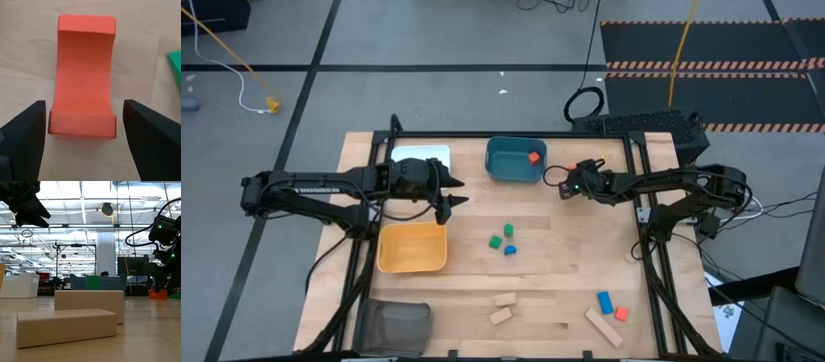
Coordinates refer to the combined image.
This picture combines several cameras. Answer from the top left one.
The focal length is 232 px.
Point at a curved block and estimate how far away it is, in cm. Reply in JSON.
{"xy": [83, 75], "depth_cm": 12.3}
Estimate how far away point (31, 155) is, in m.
0.076
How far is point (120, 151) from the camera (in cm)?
12.0
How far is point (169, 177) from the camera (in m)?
0.068
